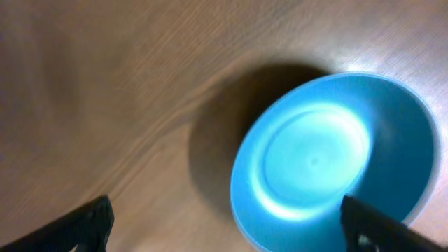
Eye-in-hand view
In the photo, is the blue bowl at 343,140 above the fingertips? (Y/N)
Y.
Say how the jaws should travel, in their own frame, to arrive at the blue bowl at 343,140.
Right 13.2 centimeters / down 4.7 centimeters / forward 14.8 centimeters.
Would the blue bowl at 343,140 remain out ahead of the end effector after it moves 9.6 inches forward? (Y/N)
N.
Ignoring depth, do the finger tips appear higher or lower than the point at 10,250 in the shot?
Higher.
